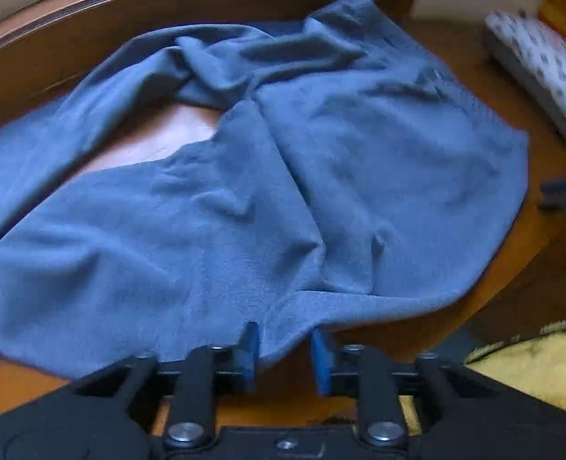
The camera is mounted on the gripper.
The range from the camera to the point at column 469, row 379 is 7.4 centimetres.
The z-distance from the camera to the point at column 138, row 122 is 27.4 centimetres.
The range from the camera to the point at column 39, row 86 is 28.9 centimetres.
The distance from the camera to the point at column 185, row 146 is 25.6 centimetres.
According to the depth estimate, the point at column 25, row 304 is 17.3 centimetres from the camera.
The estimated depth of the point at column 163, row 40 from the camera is 30.1 centimetres.
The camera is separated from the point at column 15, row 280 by 17.4 centimetres.
